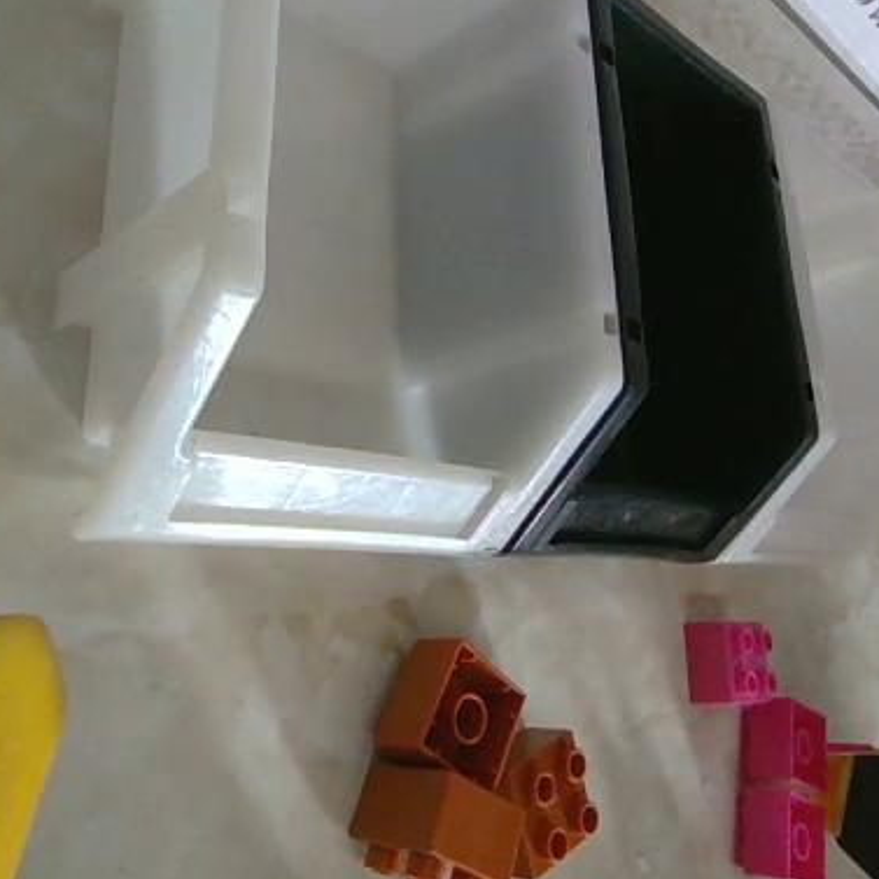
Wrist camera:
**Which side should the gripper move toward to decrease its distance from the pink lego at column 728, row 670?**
Right

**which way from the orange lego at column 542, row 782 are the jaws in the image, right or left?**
Left

